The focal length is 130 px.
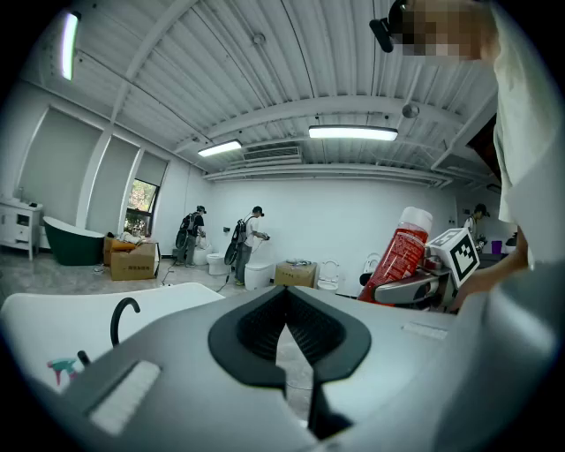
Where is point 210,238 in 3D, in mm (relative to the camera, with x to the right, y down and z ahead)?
(-2125, 383, 3580)

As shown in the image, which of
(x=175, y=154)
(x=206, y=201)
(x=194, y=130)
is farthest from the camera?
(x=206, y=201)

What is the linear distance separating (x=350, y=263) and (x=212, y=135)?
349.4 centimetres

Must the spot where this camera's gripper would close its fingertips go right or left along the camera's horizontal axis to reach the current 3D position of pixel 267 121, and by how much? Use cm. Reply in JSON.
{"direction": "left", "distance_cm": 27.0}

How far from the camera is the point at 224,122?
1.804 m

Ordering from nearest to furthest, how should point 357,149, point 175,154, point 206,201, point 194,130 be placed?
point 194,130, point 357,149, point 175,154, point 206,201

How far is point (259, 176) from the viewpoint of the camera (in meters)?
3.275

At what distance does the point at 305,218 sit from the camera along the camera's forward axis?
2.781 m

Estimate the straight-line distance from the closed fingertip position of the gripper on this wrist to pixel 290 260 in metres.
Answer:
2.320

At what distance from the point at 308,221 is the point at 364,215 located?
113.3 cm

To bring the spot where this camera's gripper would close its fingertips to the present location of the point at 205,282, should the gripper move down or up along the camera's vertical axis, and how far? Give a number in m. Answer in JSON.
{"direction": "down", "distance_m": 1.007}

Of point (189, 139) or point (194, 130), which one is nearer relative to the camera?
point (194, 130)

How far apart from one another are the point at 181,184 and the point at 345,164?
3993mm

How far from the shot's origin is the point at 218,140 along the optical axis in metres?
2.308

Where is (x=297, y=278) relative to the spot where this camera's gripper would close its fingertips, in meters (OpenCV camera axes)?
(0.199, 0.722, 1.757)

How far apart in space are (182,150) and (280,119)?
2.636m

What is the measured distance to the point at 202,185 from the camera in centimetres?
357.8

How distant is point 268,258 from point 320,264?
3.682 feet

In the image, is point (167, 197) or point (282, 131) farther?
point (167, 197)

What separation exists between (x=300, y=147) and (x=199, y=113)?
1852 millimetres

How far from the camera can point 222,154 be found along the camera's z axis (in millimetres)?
2853

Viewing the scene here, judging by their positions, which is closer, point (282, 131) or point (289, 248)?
point (282, 131)

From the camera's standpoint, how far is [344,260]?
242.1 cm

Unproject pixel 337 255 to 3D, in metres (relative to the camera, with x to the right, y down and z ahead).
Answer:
(1.058, 0.589, 2.480)

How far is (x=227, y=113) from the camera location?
5.367ft

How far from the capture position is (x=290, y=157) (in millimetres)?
2402

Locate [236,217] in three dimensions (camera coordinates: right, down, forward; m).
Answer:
(-1.244, -0.211, 3.367)
